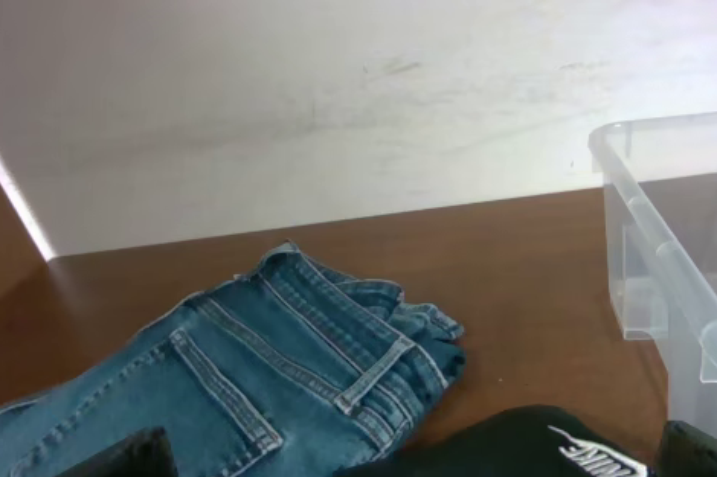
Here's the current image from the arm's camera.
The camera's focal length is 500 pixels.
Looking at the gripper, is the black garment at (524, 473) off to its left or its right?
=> right
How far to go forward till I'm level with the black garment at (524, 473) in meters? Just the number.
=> 0.10
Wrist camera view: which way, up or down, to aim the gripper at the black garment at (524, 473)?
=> down
